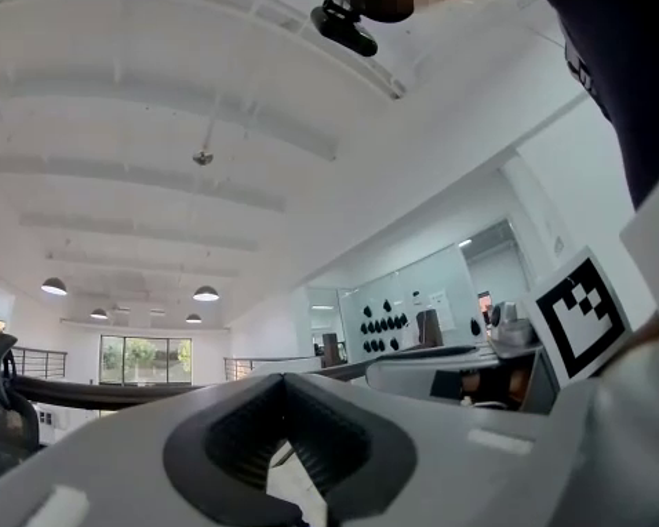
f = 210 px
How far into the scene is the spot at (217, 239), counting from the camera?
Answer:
441.5 cm
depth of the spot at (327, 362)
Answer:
263.6 cm
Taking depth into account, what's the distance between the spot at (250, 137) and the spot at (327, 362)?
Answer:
326.1 cm
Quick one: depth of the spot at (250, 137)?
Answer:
250.1 cm
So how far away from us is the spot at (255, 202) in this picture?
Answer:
363.6 cm
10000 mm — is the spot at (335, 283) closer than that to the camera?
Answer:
yep
